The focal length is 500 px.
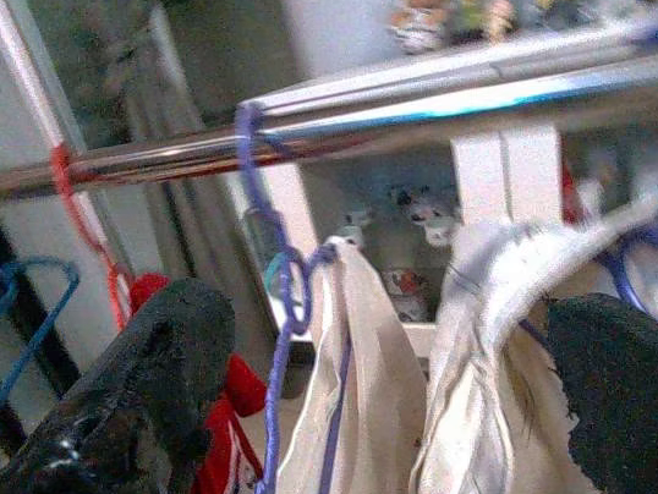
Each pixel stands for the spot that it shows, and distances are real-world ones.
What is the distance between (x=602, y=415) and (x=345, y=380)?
0.216m

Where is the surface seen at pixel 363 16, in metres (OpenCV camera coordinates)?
(0.071, -0.464, 1.009)

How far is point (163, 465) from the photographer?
7.1 cm

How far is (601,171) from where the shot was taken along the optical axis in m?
0.712

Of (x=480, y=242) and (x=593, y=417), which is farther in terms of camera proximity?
(x=480, y=242)

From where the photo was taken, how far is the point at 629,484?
0.242ft

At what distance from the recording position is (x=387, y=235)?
91.4 centimetres

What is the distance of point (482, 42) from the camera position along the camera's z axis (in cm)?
84.3

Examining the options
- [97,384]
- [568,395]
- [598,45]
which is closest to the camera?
[97,384]

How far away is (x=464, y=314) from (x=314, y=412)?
0.112 metres

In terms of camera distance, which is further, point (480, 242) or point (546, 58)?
point (480, 242)

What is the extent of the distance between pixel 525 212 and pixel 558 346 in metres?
0.580

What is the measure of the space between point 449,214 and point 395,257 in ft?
0.442

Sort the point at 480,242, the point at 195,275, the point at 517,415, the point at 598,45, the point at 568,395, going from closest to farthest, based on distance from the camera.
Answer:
the point at 568,395 < the point at 598,45 < the point at 517,415 < the point at 480,242 < the point at 195,275

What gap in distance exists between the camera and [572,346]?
90 millimetres

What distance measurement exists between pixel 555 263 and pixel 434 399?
16.1cm

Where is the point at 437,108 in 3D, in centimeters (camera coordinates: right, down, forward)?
(3.9, -5.0, 17.9)

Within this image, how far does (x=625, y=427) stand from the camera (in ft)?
0.246

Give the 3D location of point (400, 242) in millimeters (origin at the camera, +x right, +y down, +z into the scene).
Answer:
(130, -7, 900)

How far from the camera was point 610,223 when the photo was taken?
174 mm

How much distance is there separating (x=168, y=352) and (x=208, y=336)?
0.044 feet

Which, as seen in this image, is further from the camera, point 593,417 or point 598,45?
point 598,45

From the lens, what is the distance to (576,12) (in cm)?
56.3
